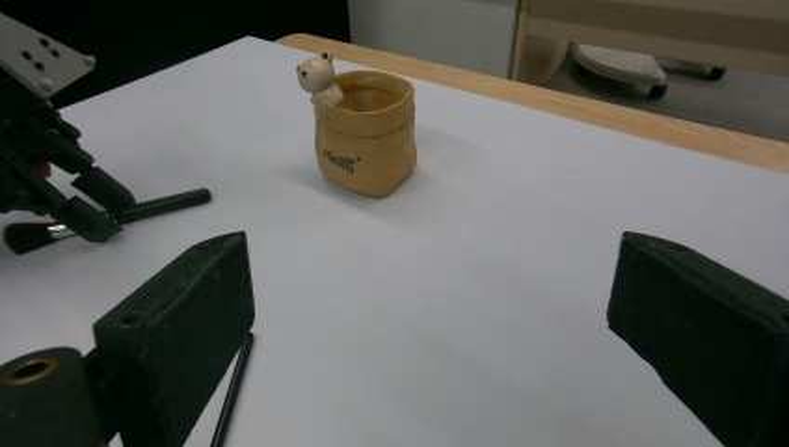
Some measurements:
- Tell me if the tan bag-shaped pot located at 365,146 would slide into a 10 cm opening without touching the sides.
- Yes.
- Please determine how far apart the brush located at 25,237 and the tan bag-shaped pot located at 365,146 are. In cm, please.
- Approximately 26.4 cm.
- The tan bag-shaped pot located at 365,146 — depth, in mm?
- Approximately 295 mm.
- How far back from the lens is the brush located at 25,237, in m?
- Approximately 0.300 m.
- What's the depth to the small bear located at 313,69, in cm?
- Approximately 28.3 cm.
